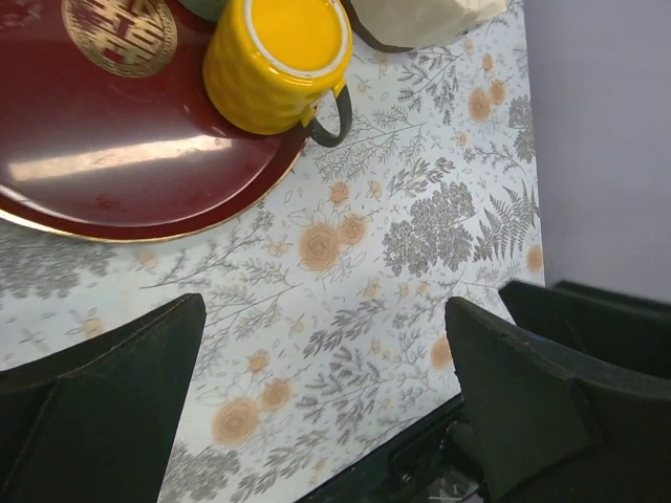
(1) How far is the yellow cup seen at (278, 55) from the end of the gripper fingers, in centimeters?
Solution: The gap is 17.3 centimeters.
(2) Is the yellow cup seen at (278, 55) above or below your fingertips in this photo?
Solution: In the photo, the yellow cup seen at (278, 55) is above the fingertips.
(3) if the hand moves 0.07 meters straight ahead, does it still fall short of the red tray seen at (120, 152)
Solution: Yes.
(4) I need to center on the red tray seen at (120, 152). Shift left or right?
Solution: Looks like left.
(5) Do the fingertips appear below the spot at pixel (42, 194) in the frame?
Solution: Yes.
